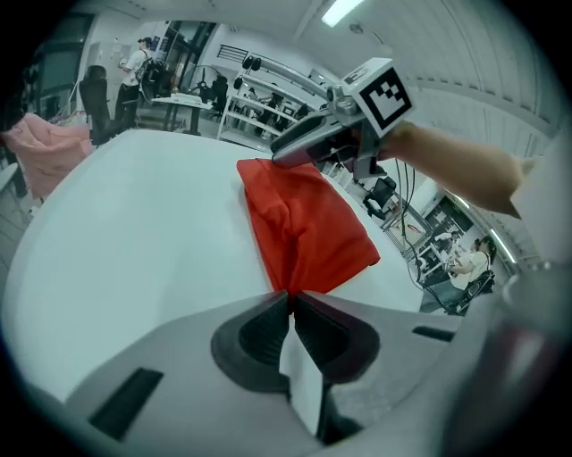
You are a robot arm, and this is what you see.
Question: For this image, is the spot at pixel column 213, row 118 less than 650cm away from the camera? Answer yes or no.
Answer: yes

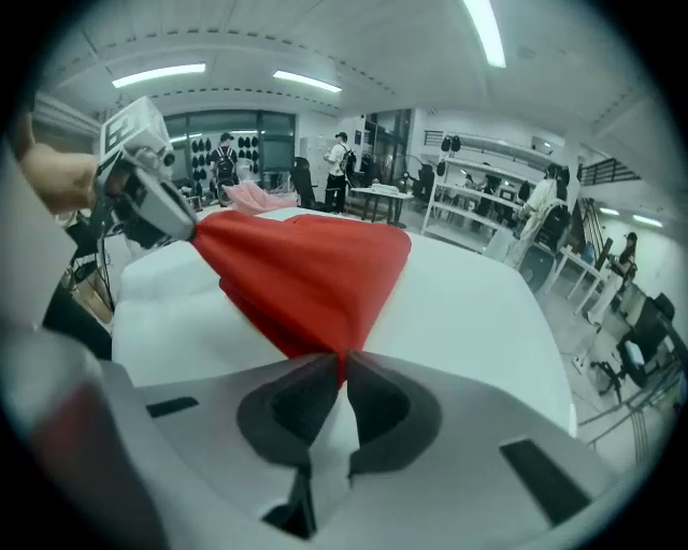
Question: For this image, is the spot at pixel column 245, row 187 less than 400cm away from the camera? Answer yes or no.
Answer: yes

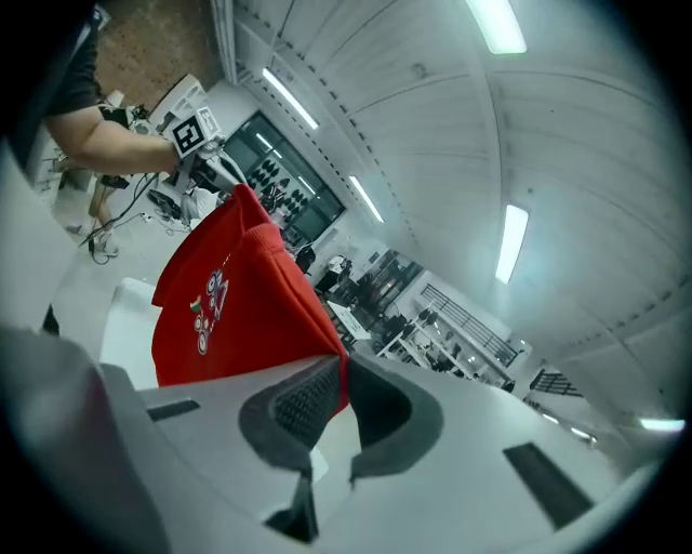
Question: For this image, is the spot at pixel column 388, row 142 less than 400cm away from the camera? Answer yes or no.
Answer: yes

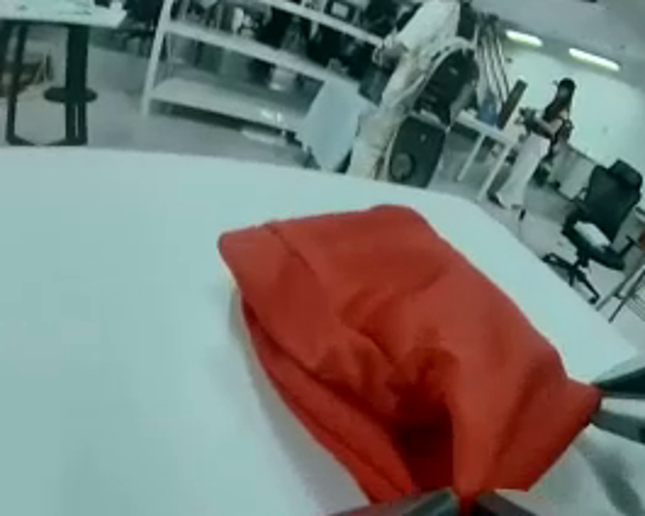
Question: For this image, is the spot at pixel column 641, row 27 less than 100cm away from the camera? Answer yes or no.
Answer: no

